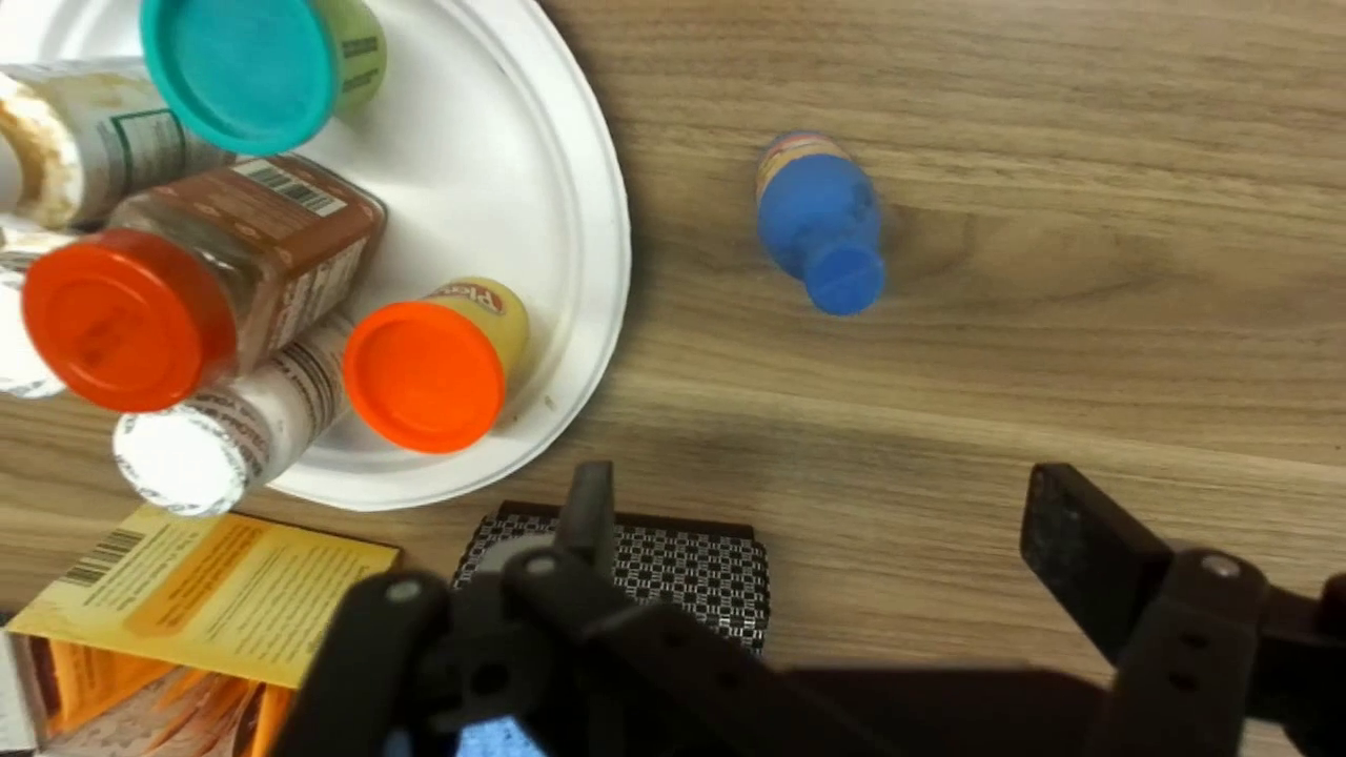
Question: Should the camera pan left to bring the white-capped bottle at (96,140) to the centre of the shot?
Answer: yes

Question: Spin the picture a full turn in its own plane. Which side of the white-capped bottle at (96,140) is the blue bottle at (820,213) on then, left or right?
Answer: right

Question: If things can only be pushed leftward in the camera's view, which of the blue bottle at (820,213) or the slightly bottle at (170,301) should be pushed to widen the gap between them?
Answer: the slightly bottle

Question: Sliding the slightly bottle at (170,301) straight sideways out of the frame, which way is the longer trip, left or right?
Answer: right

